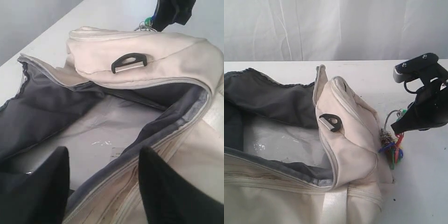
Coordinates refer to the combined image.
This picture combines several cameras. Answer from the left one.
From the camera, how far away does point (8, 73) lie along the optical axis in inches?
27.12

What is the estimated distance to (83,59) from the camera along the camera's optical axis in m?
0.340

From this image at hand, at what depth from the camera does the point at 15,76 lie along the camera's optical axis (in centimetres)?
66.4

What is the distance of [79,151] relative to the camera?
40.7 centimetres

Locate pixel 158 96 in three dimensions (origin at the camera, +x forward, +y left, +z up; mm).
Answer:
(356, -72, 24)

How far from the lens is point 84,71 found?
0.340 metres

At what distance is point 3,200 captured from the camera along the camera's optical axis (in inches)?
2.76

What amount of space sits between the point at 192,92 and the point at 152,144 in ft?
0.289

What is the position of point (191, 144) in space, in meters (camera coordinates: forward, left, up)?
(0.255, -0.085, -0.034)

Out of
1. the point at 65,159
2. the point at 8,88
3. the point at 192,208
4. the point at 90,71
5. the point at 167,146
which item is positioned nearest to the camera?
the point at 192,208

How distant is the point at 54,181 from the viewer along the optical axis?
0.088 m

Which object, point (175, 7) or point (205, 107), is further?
point (175, 7)

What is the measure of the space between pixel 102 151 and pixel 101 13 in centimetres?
57.2

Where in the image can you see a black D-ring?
[130,63]

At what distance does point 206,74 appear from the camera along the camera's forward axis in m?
0.262

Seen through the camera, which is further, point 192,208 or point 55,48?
point 55,48

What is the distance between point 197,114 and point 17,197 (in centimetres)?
22.0

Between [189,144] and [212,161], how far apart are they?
0.031m
